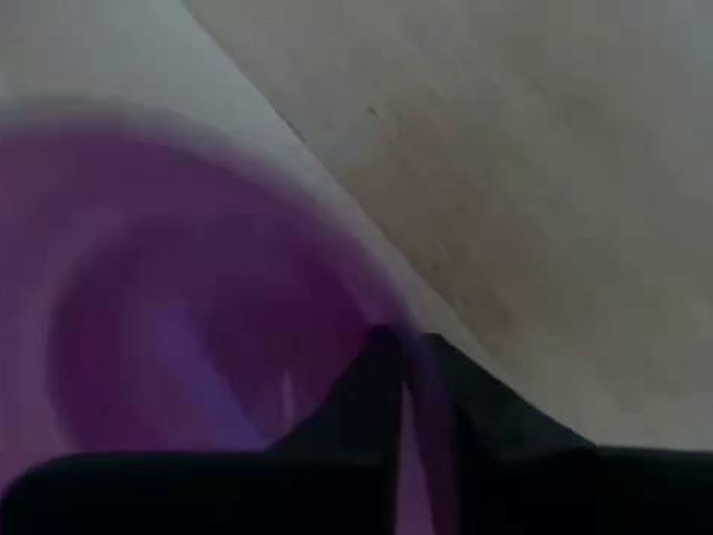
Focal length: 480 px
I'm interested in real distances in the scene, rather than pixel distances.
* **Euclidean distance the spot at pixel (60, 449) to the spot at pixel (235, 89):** 11.2 centimeters
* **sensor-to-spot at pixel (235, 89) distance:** 11.7 centimeters
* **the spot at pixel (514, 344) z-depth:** 11.9 centimeters
